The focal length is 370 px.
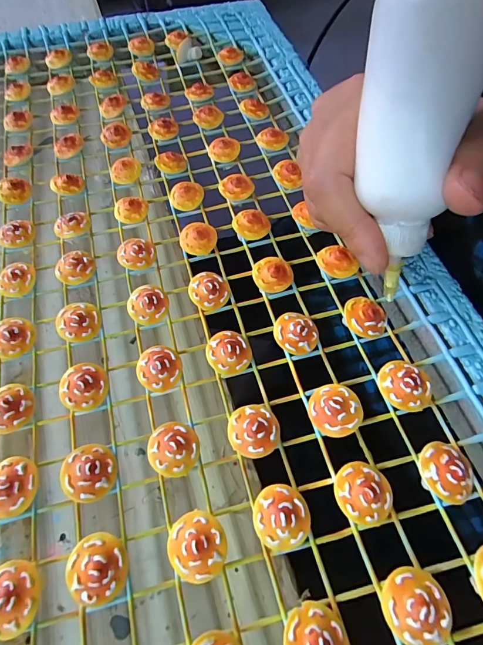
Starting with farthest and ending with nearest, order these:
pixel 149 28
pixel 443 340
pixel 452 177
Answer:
pixel 149 28 > pixel 443 340 > pixel 452 177

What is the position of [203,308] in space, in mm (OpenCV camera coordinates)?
(-19, -8, 176)

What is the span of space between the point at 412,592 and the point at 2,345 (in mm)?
178

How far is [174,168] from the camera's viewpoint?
216mm

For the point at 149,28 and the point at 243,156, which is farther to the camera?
the point at 149,28

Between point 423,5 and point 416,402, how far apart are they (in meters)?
0.131

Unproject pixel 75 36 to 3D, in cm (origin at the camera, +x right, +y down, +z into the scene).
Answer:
(-13.8, -23.8, 27.7)

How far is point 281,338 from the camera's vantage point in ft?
0.544

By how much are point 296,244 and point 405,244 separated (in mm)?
131

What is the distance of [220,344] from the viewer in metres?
0.164

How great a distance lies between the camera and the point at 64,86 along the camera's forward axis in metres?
0.243

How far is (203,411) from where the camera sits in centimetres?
18.5

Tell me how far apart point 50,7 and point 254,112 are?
1.097 ft

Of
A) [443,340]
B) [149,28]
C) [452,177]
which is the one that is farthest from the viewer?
[149,28]

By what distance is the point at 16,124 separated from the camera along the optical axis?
22.4 centimetres

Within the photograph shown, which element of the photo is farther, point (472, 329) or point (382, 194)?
point (472, 329)

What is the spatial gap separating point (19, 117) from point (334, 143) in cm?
21.5

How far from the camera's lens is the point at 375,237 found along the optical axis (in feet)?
0.467

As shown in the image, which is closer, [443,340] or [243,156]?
[443,340]

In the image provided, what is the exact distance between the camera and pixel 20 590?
12.4 centimetres

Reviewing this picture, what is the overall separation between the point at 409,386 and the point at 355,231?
0.064 meters

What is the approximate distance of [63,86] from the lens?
0.797ft

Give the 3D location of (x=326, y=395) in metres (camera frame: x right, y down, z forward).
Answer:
(0.033, 0.028, 0.155)
